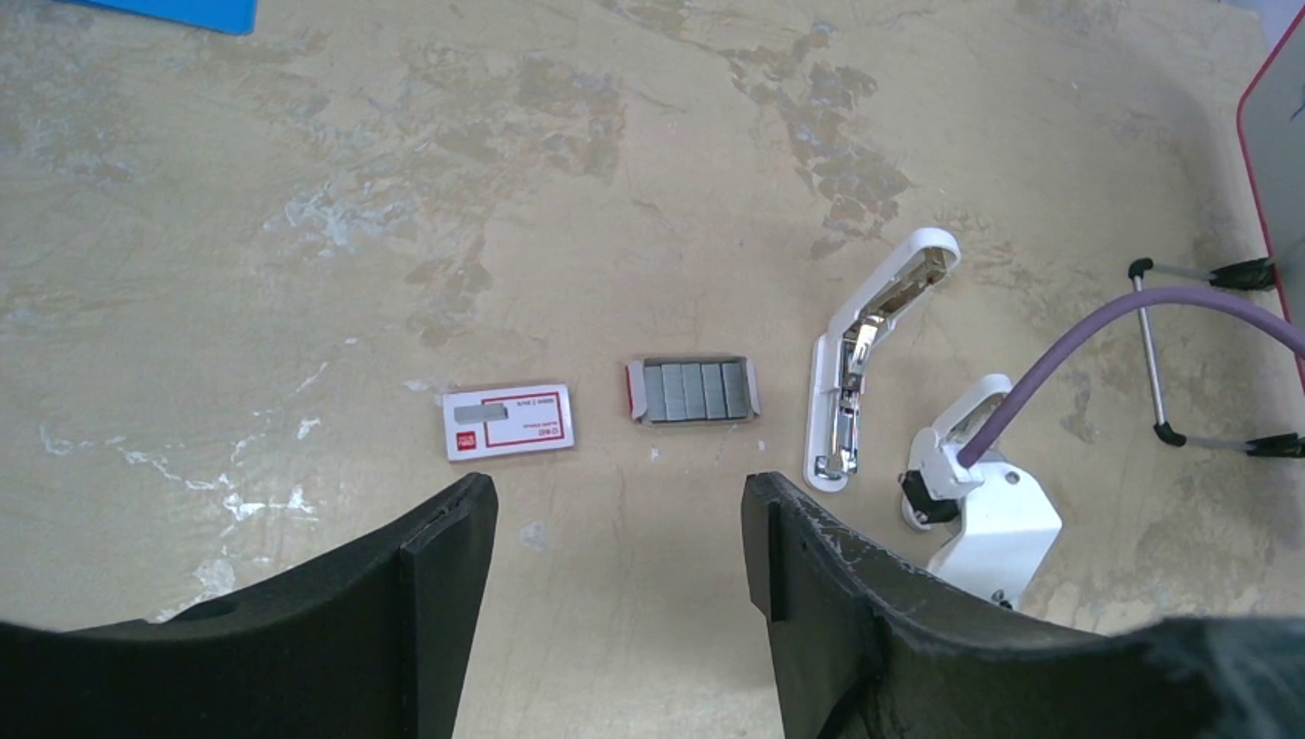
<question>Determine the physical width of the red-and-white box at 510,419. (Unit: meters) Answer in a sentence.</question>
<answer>A grasp on the red-and-white box at 510,419 requires a jaw opening of about 0.036 m.</answer>
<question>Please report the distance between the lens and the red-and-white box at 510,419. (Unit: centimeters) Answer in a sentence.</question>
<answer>The distance between the lens and the red-and-white box at 510,419 is 36.4 cm.</answer>
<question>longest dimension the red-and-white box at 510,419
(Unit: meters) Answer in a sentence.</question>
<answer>In the real world, the longest dimension of the red-and-white box at 510,419 is about 0.068 m.</answer>
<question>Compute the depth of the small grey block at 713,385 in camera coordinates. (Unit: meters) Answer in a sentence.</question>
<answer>The small grey block at 713,385 sits 0.414 m from the camera.</answer>
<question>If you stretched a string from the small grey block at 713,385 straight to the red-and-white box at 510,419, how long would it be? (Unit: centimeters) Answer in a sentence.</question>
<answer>Going straight from the small grey block at 713,385 to the red-and-white box at 510,419 covers 12.7 cm.</answer>
